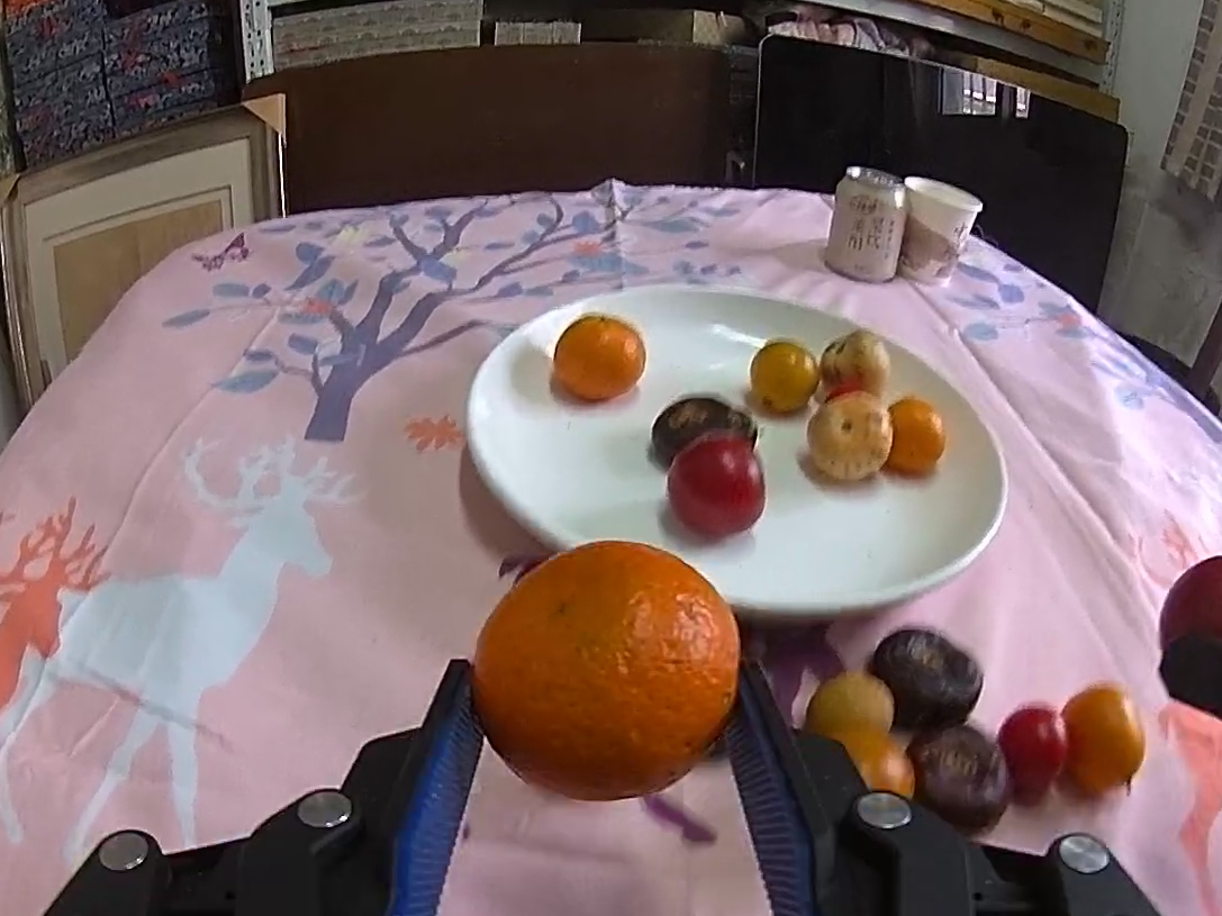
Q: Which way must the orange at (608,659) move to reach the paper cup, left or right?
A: Right.
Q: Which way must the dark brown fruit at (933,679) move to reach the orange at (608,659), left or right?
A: Left.
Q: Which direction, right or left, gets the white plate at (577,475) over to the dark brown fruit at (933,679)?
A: Right.
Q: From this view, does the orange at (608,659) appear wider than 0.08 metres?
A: No.
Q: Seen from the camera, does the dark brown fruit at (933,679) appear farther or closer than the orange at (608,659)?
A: Farther.
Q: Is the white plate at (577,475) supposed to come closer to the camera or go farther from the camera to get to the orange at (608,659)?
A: Closer.
